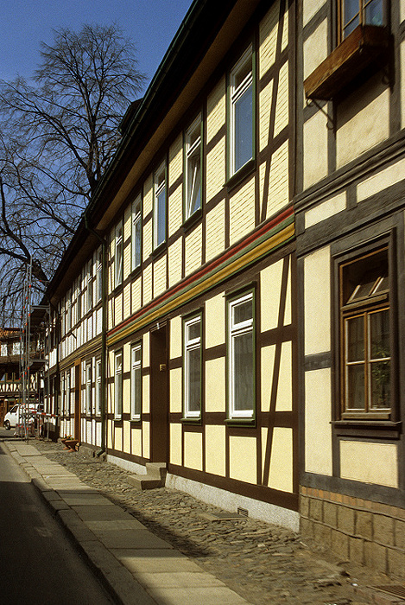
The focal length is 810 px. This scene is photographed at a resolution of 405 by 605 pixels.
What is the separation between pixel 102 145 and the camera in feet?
105

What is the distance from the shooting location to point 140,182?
1702cm

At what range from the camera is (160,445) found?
49.3 feet

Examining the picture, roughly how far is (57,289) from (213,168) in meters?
22.8

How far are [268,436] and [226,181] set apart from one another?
354 cm

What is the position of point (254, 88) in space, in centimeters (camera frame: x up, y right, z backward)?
(256, 62, -974)

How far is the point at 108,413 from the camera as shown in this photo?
20.6 m

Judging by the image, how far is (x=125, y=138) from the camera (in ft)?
52.5

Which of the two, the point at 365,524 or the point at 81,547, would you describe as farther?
the point at 81,547

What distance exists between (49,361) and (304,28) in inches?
1261

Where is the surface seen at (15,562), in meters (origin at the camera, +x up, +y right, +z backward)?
(-2.30, -1.65, -7.23)

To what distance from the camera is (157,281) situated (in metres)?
15.0

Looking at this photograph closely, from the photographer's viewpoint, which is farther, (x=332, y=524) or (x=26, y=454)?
(x=26, y=454)

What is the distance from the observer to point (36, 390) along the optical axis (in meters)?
45.7

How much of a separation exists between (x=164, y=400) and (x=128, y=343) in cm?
300

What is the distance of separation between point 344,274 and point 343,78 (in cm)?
169

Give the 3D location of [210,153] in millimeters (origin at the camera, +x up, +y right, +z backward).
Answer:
(2131, 111, -11656)

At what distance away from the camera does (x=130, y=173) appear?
16.9 m

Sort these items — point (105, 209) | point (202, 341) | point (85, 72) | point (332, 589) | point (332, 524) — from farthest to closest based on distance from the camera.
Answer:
point (85, 72)
point (105, 209)
point (202, 341)
point (332, 524)
point (332, 589)

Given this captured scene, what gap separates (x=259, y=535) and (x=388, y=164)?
3.88 meters

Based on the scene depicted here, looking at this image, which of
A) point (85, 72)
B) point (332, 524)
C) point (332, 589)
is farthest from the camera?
point (85, 72)

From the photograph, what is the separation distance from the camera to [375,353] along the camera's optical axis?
659 cm

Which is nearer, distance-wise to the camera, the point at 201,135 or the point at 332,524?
the point at 332,524
